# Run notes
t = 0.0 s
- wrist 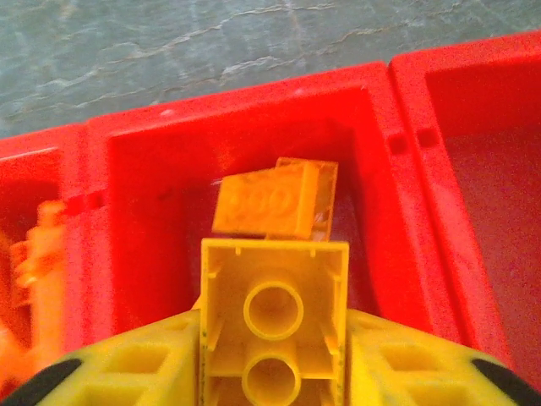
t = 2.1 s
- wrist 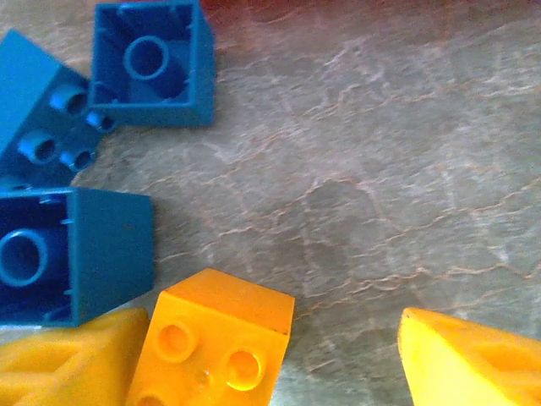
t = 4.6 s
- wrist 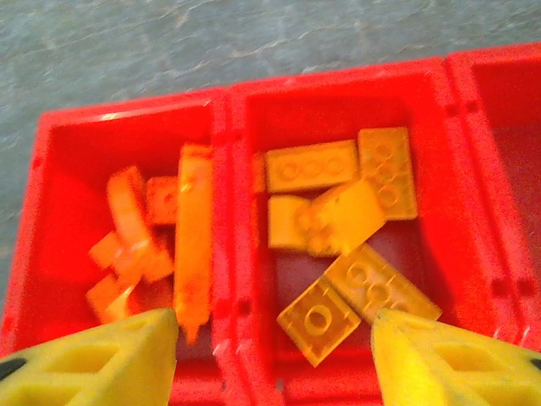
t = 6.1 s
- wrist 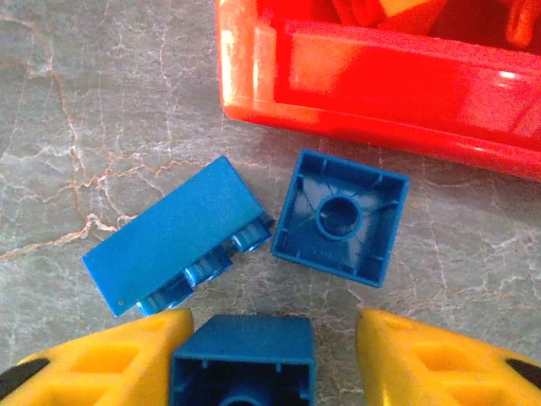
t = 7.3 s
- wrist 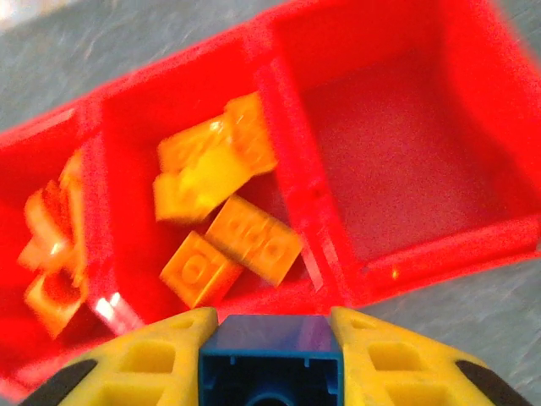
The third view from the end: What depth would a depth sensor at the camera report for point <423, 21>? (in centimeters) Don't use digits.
twenty-eight centimetres
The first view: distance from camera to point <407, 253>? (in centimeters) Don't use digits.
eleven centimetres
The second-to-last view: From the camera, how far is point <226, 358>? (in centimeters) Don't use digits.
seven centimetres
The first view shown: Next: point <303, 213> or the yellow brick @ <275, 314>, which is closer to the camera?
the yellow brick @ <275, 314>
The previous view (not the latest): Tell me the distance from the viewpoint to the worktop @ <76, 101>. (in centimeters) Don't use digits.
thirteen centimetres
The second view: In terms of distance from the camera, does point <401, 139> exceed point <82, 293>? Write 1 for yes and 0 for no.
1
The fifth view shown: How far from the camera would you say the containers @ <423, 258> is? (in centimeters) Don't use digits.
seventeen centimetres
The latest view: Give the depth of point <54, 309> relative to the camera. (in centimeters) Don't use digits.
twenty-two centimetres
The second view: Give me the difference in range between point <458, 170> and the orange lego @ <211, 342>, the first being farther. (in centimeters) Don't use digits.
three centimetres
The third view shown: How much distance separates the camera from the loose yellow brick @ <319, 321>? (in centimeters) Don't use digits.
eighteen centimetres
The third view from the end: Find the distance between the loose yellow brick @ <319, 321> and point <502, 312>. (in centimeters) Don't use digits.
eight centimetres
